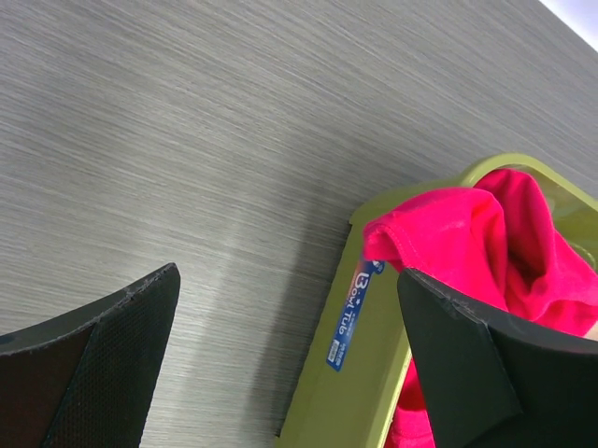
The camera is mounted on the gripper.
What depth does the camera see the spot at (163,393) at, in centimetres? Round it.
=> 33 cm
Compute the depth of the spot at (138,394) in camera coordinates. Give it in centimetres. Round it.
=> 11 cm
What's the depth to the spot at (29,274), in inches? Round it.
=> 11 in
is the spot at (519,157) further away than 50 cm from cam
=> no
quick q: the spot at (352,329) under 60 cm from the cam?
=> yes
